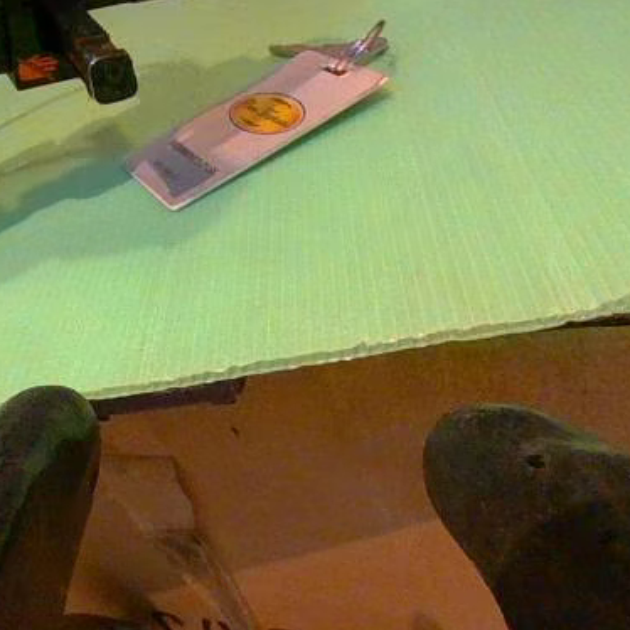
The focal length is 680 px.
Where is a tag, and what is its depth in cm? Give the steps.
Pixel: (255, 127)
Edge pixels: (147, 187), (337, 74)
Size in the image = sqrt((337 - 147)^2 + (187 - 74)^2) = 221 px
Physical size: about 8.0 cm
Distance from the camera = focal length * physical size / size in the image = 680 * 8.0 / 221 = 24.6 cm
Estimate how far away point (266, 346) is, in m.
0.159
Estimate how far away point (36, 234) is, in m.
0.238
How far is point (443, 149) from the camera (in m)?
0.192
